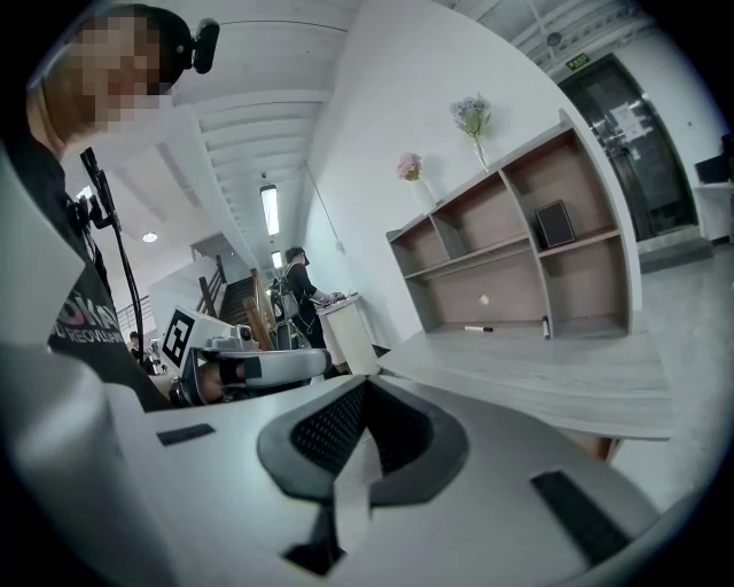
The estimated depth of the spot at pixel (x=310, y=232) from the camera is 2.613 m.
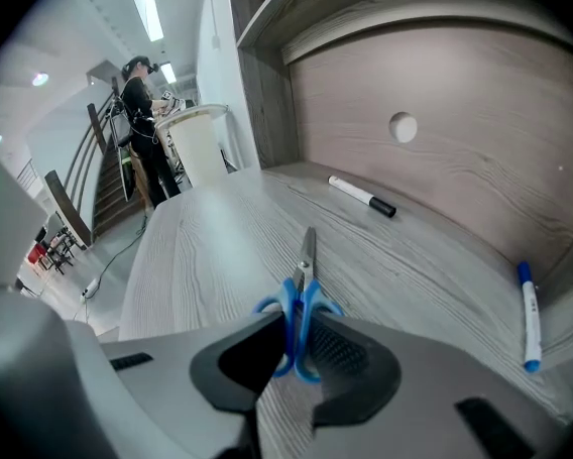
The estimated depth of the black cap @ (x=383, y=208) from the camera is 0.156 m.
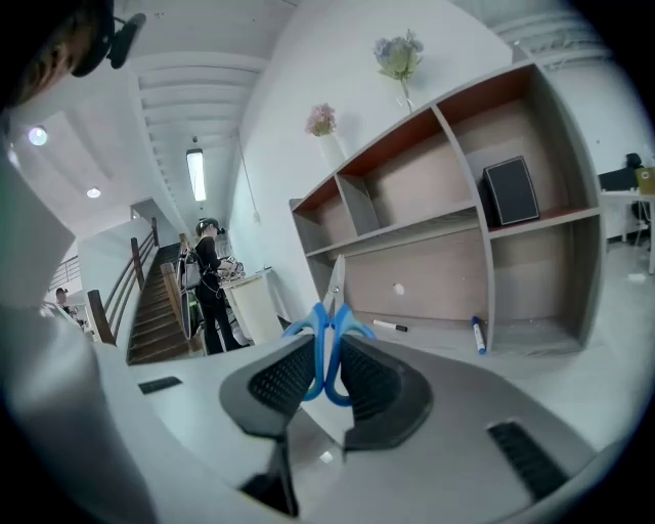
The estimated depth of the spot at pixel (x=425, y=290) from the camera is 0.432 m.
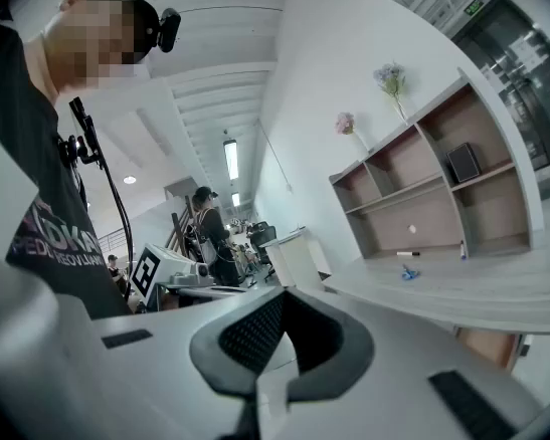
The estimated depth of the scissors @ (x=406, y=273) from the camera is 0.472 m.
